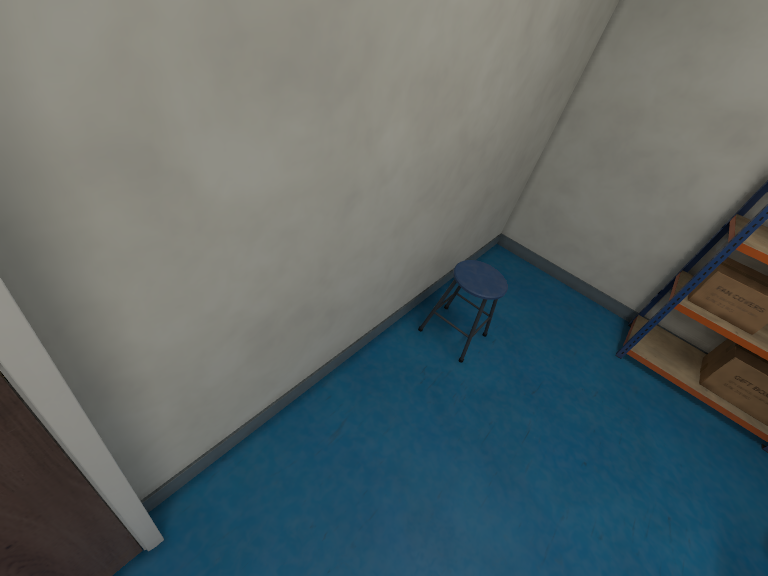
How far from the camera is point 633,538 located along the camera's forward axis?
162.3 centimetres

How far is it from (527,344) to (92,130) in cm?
232.0

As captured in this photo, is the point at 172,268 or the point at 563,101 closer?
the point at 172,268

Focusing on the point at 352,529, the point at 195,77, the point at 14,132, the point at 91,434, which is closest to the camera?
the point at 14,132

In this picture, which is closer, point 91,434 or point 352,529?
point 91,434

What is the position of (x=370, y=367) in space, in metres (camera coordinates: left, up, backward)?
(0.071, -0.420, -1.984)

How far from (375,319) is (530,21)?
1.457 metres

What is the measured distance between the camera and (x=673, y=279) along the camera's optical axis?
96.95 inches

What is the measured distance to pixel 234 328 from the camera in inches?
44.35

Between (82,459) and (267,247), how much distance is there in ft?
2.019

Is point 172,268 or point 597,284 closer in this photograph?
point 172,268

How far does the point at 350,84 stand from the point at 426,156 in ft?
1.820

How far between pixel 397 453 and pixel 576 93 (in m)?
2.410

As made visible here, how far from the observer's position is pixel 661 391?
231.3 cm

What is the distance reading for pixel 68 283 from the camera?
2.236 feet

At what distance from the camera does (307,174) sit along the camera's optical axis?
3.254ft

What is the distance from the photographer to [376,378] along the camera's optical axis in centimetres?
194.1

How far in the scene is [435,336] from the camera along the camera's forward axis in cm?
224.7

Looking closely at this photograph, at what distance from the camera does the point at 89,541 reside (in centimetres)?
98.8

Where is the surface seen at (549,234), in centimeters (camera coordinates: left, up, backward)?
(-127.1, 41.1, -288.0)

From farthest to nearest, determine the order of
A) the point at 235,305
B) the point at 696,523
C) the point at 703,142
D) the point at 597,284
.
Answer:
1. the point at 597,284
2. the point at 703,142
3. the point at 696,523
4. the point at 235,305

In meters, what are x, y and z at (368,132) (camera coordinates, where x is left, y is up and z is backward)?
(0.045, 0.450, -1.085)

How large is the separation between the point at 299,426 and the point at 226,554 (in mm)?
512
